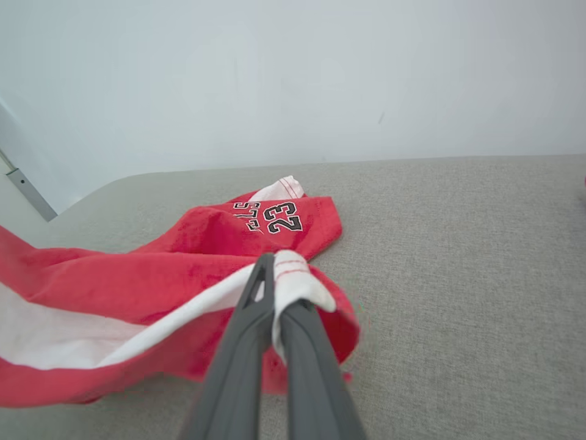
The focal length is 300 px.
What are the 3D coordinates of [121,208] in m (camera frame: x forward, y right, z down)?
(0.469, -0.274, -0.019)

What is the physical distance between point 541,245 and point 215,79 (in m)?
0.574

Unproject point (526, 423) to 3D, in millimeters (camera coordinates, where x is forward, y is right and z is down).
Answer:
(148, 115, 101)

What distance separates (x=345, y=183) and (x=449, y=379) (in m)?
0.229

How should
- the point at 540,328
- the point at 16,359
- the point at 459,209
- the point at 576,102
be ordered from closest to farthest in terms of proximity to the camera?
1. the point at 16,359
2. the point at 540,328
3. the point at 459,209
4. the point at 576,102

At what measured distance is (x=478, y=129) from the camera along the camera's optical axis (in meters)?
0.481

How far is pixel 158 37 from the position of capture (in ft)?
1.877

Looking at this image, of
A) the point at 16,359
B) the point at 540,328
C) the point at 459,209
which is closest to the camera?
the point at 16,359

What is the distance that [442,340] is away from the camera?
0.185 m

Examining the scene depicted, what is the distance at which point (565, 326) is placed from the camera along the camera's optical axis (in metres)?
0.176

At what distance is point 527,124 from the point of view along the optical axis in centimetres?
45.4

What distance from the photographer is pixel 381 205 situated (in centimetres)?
29.8

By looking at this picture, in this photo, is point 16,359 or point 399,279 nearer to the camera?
point 16,359

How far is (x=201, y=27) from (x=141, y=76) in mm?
206

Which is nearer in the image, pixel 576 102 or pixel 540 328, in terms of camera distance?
pixel 540 328

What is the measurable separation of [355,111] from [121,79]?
0.535 metres

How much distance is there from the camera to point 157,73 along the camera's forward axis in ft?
2.051

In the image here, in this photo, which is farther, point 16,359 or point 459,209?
point 459,209

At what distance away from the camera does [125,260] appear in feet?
0.505

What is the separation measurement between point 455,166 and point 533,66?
22.4 centimetres

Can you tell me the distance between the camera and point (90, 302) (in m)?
0.144

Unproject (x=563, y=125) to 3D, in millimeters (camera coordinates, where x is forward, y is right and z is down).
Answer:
(439, 393, -137)

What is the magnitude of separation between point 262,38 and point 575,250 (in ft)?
1.661
